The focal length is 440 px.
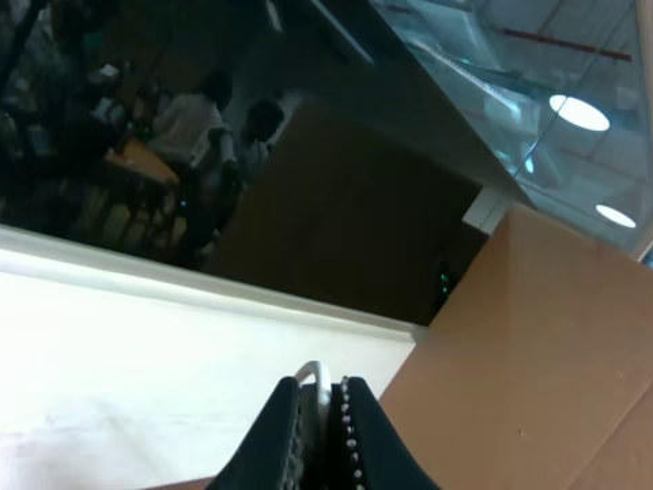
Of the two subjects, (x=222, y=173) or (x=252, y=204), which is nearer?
(x=222, y=173)

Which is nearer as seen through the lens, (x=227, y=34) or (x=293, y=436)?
(x=293, y=436)

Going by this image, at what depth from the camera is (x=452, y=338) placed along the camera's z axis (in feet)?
3.42

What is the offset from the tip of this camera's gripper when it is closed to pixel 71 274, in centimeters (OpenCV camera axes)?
(-27.0, -0.3, 37.0)

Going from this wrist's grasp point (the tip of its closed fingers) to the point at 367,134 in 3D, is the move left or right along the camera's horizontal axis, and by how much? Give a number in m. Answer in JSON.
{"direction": "right", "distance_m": 0.069}

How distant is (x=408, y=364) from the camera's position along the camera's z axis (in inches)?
43.30

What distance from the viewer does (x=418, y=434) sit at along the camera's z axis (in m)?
1.04

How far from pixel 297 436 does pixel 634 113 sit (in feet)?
5.94

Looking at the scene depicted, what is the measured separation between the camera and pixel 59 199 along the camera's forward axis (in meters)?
0.48

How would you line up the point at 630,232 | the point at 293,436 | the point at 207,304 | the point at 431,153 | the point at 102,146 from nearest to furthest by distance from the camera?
the point at 293,436 < the point at 102,146 < the point at 207,304 < the point at 431,153 < the point at 630,232

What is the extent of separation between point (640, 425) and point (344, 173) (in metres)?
0.69

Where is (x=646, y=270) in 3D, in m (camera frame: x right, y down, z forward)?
(0.601, 0.047, 0.826)

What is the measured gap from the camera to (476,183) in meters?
1.01

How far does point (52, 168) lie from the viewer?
1.511ft

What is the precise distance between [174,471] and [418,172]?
0.70 metres

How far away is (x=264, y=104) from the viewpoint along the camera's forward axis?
581mm

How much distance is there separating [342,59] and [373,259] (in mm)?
415

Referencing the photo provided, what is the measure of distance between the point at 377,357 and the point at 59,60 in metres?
0.82

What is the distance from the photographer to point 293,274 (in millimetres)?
779

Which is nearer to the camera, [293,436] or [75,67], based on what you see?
[293,436]

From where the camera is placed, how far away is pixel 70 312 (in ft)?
1.59

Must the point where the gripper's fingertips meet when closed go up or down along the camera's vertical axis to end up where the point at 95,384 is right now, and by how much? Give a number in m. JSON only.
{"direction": "down", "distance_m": 0.144}

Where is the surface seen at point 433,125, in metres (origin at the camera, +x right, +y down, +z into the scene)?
(0.196, -0.219, 0.815)

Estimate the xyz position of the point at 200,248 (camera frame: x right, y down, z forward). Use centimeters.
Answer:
(-17.9, 0.5, 62.8)

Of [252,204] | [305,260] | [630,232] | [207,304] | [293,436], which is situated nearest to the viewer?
[293,436]

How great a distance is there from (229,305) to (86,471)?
30.9 centimetres

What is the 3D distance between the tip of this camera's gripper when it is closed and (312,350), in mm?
754
